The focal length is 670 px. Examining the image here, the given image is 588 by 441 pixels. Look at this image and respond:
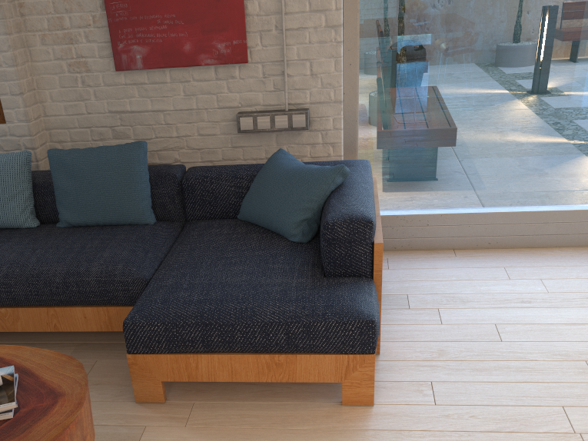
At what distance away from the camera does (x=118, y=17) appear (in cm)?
386

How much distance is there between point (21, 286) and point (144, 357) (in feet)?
2.72

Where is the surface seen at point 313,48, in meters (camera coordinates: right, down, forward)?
(0.10, -0.89, 3.88)

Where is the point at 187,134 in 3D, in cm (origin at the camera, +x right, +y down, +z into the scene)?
(-62, -49, 407)

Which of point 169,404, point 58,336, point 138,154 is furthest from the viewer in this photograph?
point 138,154

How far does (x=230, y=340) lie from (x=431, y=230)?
1976 millimetres

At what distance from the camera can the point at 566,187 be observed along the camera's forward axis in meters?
4.10

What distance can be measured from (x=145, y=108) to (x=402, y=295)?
1.81 meters

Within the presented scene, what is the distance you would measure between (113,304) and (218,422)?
2.79 feet

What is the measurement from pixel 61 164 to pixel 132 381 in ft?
4.68

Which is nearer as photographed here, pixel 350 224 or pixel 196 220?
pixel 350 224

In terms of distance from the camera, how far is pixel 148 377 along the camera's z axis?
266cm

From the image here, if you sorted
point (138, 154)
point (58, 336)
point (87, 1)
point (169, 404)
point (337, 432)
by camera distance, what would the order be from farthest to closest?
point (87, 1) → point (138, 154) → point (58, 336) → point (169, 404) → point (337, 432)

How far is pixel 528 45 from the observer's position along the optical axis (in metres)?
3.89

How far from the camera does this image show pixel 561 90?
395 centimetres

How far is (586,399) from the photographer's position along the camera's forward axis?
2617mm

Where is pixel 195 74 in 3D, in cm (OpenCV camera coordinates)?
(-55, -79, 396)

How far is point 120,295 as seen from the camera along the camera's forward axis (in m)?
3.03

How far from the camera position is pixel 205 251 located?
3.17 metres

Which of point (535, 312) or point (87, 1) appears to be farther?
point (87, 1)

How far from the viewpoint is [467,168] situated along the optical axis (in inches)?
162

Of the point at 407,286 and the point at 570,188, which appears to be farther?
the point at 570,188

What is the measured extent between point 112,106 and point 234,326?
6.55ft
